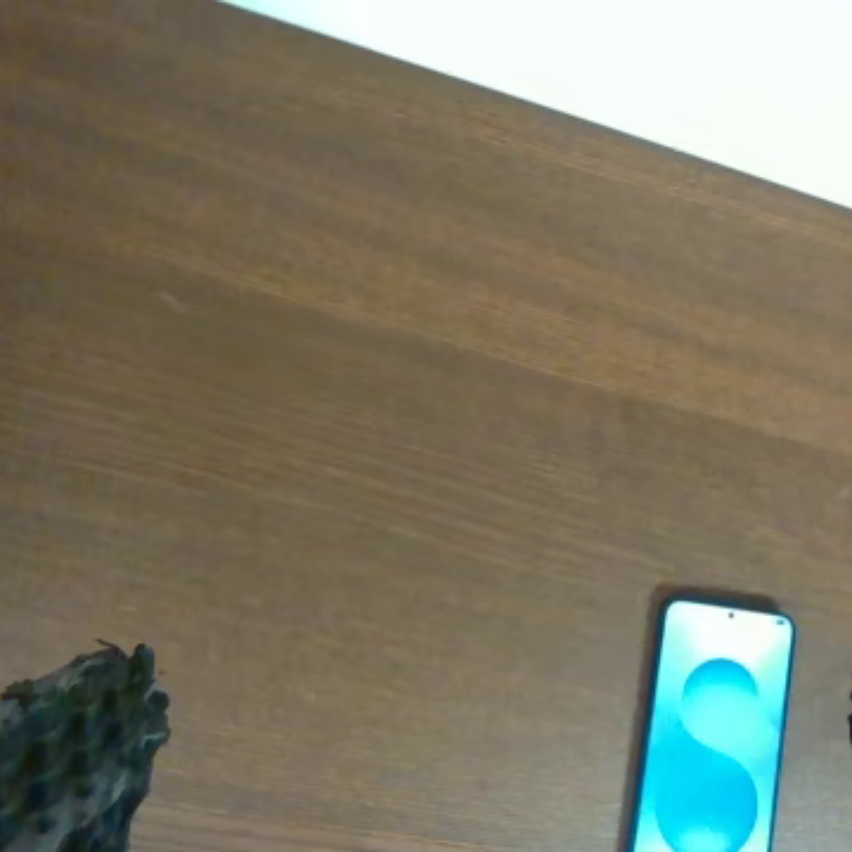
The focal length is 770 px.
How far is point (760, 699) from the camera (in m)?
0.41
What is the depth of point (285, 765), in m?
0.37
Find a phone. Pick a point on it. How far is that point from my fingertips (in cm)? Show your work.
Where the fingertips would meet: at (517, 699), depth: about 9.5 cm
Phone: at (725, 642), depth: about 41.1 cm
Ahead = object depth - fingertip depth = 41.1 - 9.5 = 31.6 cm
Right of the fingertips: about 10.8 cm
Down from the fingertips: about 8.1 cm
Straight-line distance = sqrt(ahead^2 + right^2 + down^2) = sqrt(31.6^2 + 10.8^2 + 8.1^2) = 34.4 cm
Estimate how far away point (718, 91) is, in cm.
39.5
